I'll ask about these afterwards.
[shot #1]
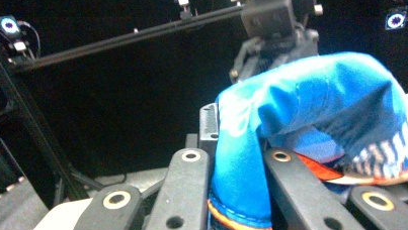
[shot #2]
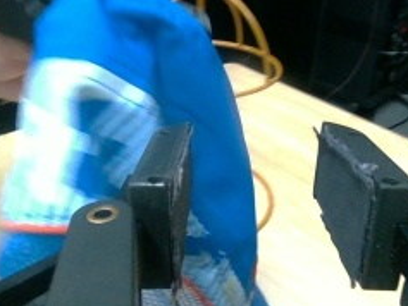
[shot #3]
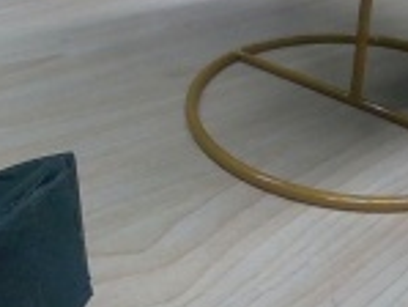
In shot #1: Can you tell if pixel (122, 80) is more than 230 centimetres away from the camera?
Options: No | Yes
No
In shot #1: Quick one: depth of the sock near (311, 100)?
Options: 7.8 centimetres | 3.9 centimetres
7.8 centimetres
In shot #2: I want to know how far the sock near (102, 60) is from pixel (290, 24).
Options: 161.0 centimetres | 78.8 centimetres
161.0 centimetres
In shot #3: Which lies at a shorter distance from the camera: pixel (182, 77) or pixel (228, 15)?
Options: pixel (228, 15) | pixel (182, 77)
pixel (182, 77)
